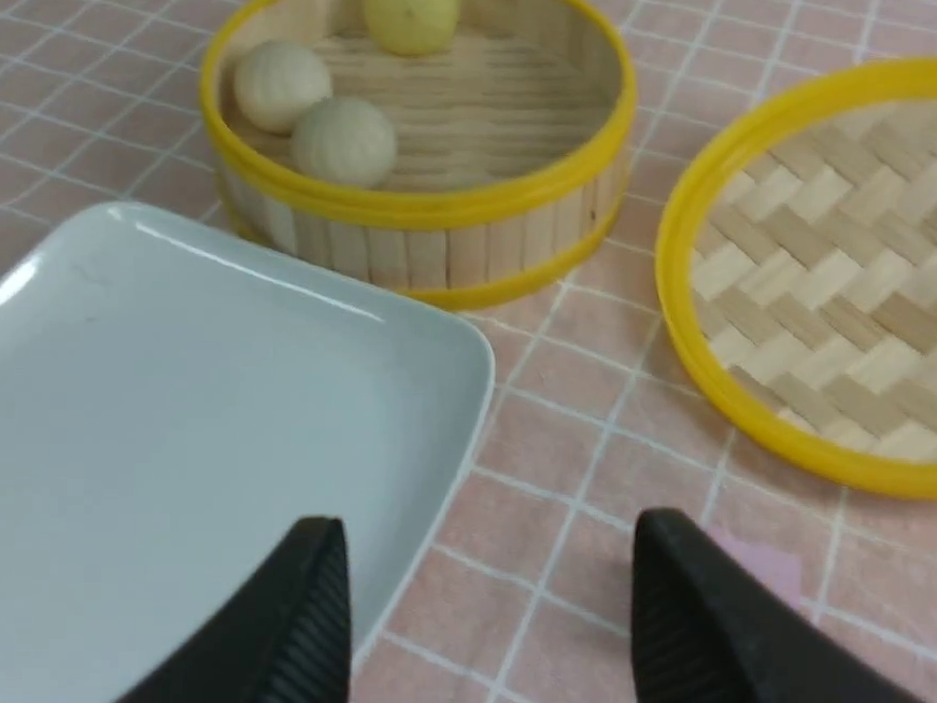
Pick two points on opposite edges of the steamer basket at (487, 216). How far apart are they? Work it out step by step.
Real span ≈ 23.0 cm
Edges: (209, 47), (625, 188)
Apparent span = sqrt((625 - 209)^2 + (188 - 47)^2) = 439 px
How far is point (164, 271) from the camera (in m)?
0.48
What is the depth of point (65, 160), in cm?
56.0
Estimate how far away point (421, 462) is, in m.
0.40
